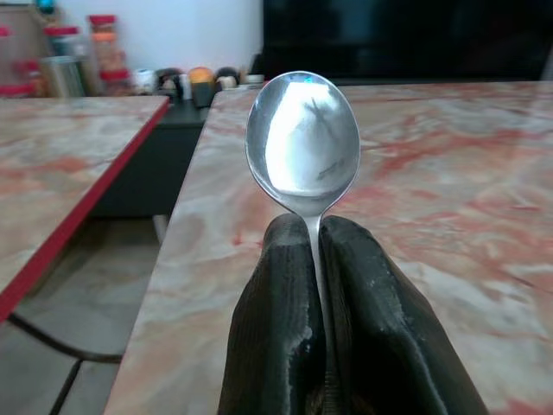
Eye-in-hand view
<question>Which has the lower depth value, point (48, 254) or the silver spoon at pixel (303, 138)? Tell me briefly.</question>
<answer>That would be the silver spoon at pixel (303, 138).</answer>
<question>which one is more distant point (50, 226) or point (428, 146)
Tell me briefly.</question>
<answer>The farther one is point (428, 146).</answer>
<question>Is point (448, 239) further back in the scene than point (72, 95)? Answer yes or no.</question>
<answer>no</answer>
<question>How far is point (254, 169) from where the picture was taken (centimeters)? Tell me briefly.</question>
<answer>Somewhere near 11.8 cm.</answer>
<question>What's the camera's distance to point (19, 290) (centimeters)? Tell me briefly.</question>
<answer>Looks like 24.2 cm.</answer>
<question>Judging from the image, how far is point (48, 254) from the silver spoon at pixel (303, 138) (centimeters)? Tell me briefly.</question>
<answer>Estimated: 25.7 cm.</answer>
